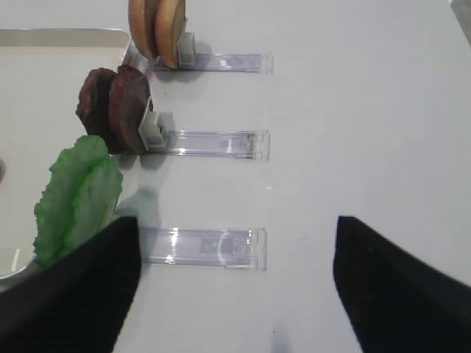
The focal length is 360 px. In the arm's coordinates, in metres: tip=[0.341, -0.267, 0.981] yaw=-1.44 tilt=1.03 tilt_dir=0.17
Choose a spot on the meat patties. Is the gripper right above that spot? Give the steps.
Meat patties: pixel (114, 109)
Spot straight below the gripper: (247, 330)
Offset right in the picture ≈ -0.090 m
Offset up in the picture ≈ 0.131 m
Picture right, in the arm's axes = (cos(yaw), sin(yaw)) = (cos(-1.44), sin(-1.44)) = (0.130, -0.991)
Picture up, in the arm's axes = (-sin(yaw), cos(yaw)) = (0.991, 0.130)
Move = offset right × picture right + offset up × picture up = -0.090 × (0.130, -0.991) + 0.131 × (0.991, 0.130) = (0.118, 0.106) m
Goal = tip + move = (0.341, -0.267) + (0.118, 0.106) = (0.459, -0.161) m
Length of the move = √(0.118² + 0.106²) = 0.159 m
Lined up (within 0.02 m)? 0.159 ≥ 0.02, so no
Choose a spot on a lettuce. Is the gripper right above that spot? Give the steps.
Lettuce: pixel (77, 195)
Spot straight below the gripper: (247, 330)
Offset right in the picture ≈ -0.089 m
Offset up in the picture ≈ 0.052 m
Picture right, in the arm's axes = (cos(yaw), sin(yaw)) = (cos(-1.44), sin(-1.44)) = (0.130, -0.991)
Picture up, in the arm's axes = (-sin(yaw), cos(yaw)) = (0.991, 0.130)
Move = offset right × picture right + offset up × picture up = -0.089 × (0.130, -0.991) + 0.052 × (0.991, 0.130) = (0.040, 0.095) m
Goal = tip + move = (0.341, -0.267) + (0.040, 0.095) = (0.381, -0.172) m
Length of the move = √(0.040² + 0.095²) = 0.103 m
Lined up (within 0.02 m)? 0.103 ≥ 0.02, so no
